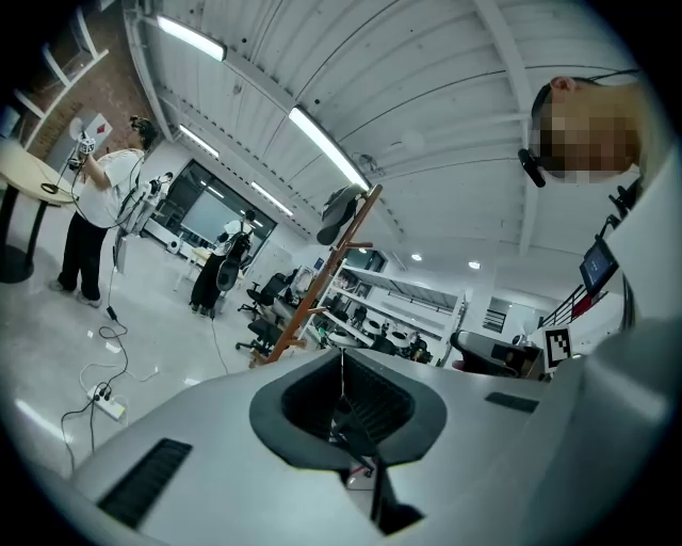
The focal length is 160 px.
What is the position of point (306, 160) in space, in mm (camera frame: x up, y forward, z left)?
(1821, 2303, 550)

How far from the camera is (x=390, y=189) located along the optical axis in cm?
205.8

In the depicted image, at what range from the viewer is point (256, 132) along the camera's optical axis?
80.37 inches

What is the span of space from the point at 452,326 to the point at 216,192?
20.710 feet

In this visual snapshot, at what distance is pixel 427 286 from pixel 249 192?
17.631 feet

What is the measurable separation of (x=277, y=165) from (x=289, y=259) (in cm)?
308.6

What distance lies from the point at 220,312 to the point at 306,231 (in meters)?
3.648

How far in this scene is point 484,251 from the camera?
6.128ft

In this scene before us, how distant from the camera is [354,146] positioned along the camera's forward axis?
1.673 m

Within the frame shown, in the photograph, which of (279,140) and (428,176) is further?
(279,140)

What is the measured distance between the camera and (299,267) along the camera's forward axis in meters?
5.689

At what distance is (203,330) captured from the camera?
69.76 inches

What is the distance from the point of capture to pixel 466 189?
139.8cm

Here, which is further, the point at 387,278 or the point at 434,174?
the point at 387,278

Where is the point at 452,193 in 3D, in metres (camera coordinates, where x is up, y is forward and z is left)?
(0.919, 1.559, -1.315)

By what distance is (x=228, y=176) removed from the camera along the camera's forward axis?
381.6 cm

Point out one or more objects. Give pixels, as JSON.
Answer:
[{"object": "leaning stand", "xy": [317, 286]}, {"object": "person", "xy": [93, 228]}]

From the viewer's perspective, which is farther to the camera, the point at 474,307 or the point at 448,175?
the point at 474,307
